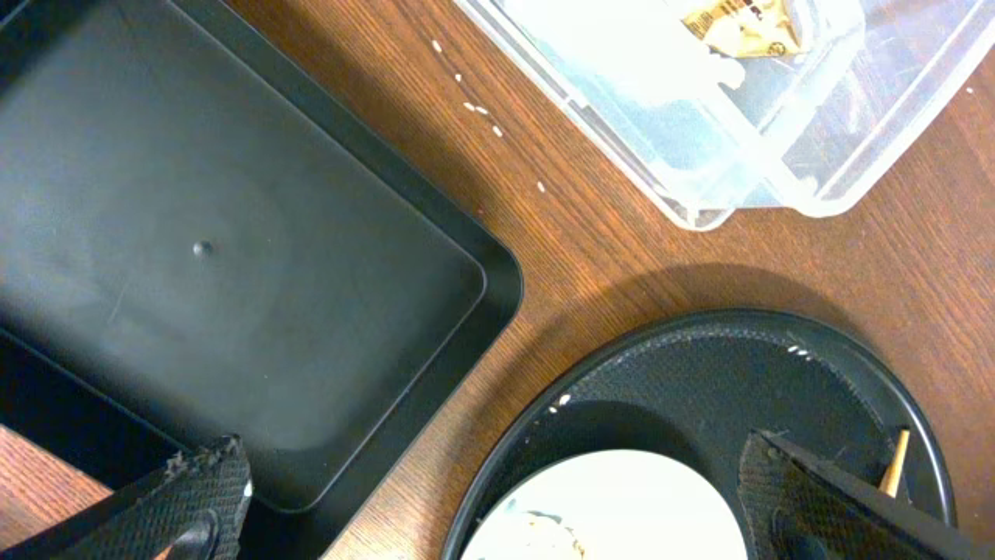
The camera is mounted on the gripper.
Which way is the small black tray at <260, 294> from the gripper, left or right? left
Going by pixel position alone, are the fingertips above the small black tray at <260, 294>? no
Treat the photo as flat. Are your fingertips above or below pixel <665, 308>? below
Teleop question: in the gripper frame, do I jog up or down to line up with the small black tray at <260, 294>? down
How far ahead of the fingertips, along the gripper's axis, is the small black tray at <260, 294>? about 6.0 in
